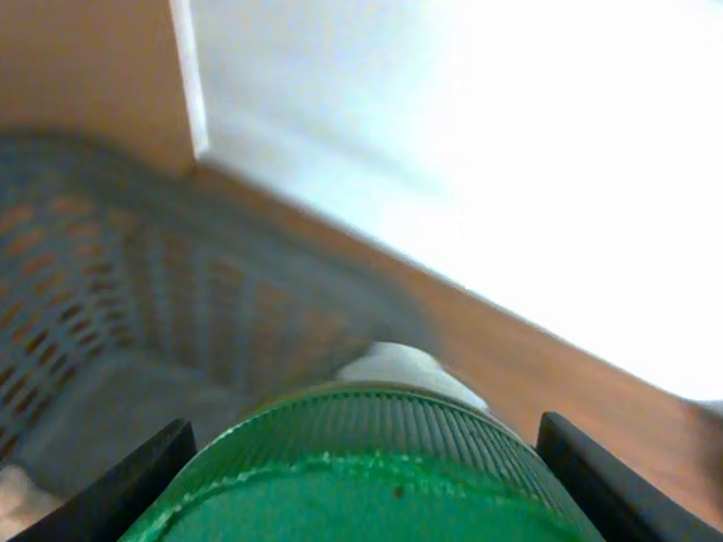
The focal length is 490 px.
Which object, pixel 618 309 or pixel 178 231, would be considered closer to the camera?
pixel 178 231

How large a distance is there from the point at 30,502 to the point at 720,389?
715 millimetres

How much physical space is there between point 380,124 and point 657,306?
1.151 ft

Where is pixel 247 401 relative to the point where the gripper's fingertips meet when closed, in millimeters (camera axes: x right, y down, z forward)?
(-108, 90, 370)

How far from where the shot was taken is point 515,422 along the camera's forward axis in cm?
55.3

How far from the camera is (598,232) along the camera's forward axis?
47.4cm

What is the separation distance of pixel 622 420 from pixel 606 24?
0.454m

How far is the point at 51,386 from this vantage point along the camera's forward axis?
414 millimetres

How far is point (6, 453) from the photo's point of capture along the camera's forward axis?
39.3 cm

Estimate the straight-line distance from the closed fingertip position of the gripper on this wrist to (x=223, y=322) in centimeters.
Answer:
28.8

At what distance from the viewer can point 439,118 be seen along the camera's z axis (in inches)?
17.86

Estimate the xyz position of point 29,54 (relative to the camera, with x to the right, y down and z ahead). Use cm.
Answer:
(-23.5, -15.3, 34.7)

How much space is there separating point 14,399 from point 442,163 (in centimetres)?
42.2

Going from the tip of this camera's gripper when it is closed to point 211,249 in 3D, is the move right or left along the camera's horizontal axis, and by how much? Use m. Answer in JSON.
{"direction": "left", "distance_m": 0.092}

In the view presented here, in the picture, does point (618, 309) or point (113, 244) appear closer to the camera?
point (113, 244)

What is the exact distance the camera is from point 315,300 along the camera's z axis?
0.959 ft

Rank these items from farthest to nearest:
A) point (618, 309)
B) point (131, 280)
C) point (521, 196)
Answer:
point (618, 309) → point (521, 196) → point (131, 280)

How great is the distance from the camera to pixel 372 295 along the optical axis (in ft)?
0.916

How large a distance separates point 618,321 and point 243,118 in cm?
49.4

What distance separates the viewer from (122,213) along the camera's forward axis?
313 mm

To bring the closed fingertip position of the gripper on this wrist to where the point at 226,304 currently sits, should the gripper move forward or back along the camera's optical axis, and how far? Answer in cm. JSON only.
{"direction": "forward", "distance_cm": 24.5}

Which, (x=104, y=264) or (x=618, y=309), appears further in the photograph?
(x=618, y=309)

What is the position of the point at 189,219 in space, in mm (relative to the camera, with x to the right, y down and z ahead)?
(-105, -32, 300)

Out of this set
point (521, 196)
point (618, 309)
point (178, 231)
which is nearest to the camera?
point (178, 231)

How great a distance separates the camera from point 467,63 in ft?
1.320

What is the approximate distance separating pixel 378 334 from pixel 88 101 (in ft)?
1.077

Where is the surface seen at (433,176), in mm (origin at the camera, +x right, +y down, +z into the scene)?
(75, -98, 511)
